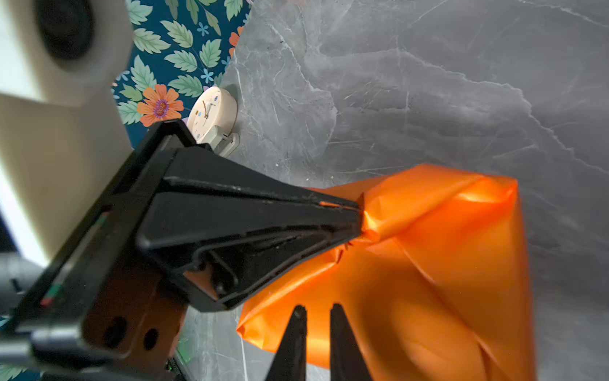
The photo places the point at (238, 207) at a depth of 0.093 m.
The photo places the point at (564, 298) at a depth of 0.162 m.
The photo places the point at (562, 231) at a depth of 0.170 m.
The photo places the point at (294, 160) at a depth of 0.359 m.
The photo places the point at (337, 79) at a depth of 0.349 m.
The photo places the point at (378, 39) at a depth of 0.323 m.
